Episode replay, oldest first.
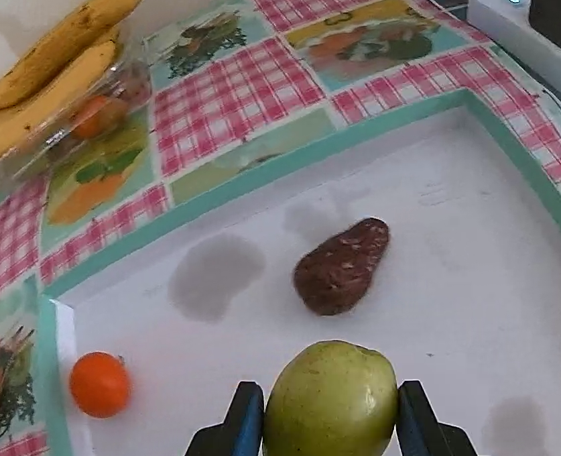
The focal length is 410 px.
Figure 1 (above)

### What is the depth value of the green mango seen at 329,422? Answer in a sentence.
The green mango seen at 329,422 sits 3.8 inches from the camera.

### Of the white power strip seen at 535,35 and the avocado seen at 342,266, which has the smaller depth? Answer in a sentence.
Of the white power strip seen at 535,35 and the avocado seen at 342,266, the shallower in depth is the avocado.

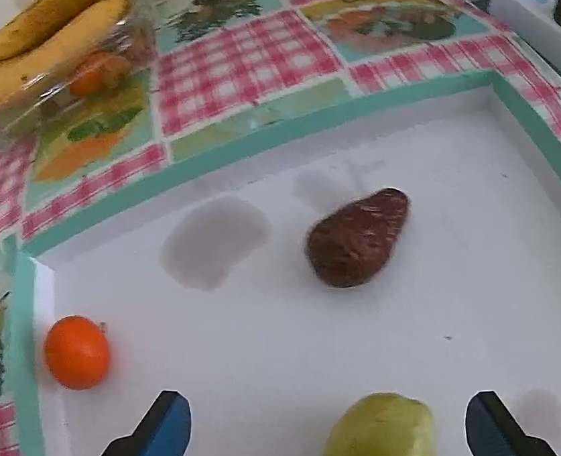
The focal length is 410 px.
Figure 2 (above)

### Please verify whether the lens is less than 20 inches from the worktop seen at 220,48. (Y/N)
Y

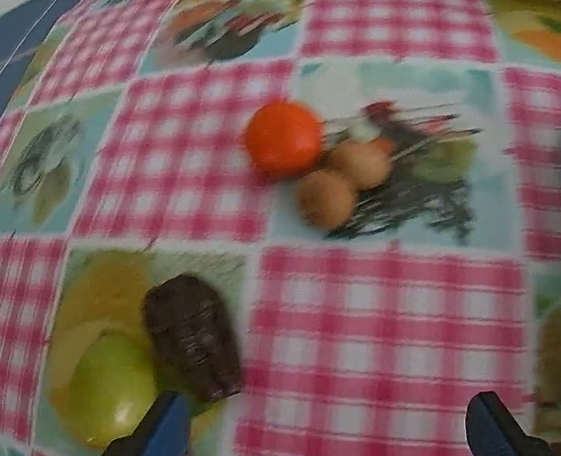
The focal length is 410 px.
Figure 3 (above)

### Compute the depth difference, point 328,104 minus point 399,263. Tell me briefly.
Relative to point 399,263, point 328,104 is further back by 1.9 inches.

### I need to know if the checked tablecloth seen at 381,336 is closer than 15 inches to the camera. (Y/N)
Y

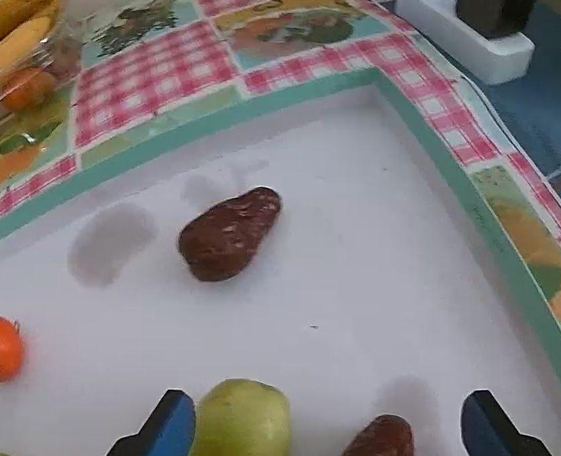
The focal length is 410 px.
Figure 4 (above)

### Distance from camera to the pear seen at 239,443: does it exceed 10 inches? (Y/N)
N

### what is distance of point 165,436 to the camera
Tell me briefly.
Point 165,436 has a depth from the camera of 3.3 inches.

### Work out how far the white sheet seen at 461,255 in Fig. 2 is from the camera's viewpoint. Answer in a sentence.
The z-distance from the camera to the white sheet seen at 461,255 in Fig. 2 is 6.9 inches.

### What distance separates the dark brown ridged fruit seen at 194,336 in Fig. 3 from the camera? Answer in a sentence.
The camera sees the dark brown ridged fruit seen at 194,336 in Fig. 3 at a depth of 6.1 inches.

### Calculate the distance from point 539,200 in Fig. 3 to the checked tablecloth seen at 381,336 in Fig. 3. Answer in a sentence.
Measured point to point, point 539,200 in Fig. 3 and the checked tablecloth seen at 381,336 in Fig. 3 are 4.1 inches apart.

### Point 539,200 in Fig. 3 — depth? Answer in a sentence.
The distance from the camera to point 539,200 in Fig. 3 is 6.8 inches.

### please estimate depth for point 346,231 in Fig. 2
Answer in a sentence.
Point 346,231 in Fig. 2 has a depth from the camera of 6.4 inches.

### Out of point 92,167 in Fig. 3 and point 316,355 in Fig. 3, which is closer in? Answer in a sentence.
In the depth comparison of point 92,167 in Fig. 3 and point 316,355 in Fig. 3, the closer one is point 316,355 in Fig. 3.

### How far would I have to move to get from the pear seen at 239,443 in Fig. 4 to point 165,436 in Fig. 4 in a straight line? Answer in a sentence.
The actual distance between the pear seen at 239,443 in Fig. 4 and point 165,436 in Fig. 4 is close to 1.9 inches.

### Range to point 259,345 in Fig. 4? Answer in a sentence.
The image puts point 259,345 in Fig. 4 at a depth of 6.9 inches.

